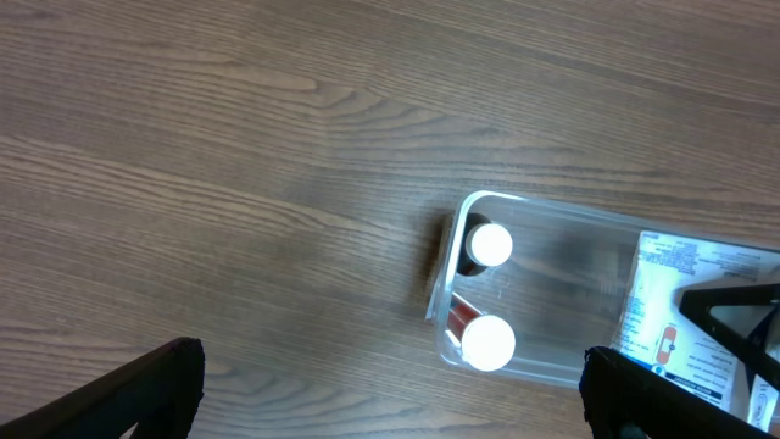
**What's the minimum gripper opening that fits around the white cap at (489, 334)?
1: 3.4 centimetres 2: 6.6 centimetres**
1

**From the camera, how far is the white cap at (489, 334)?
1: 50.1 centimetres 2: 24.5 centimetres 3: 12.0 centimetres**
2

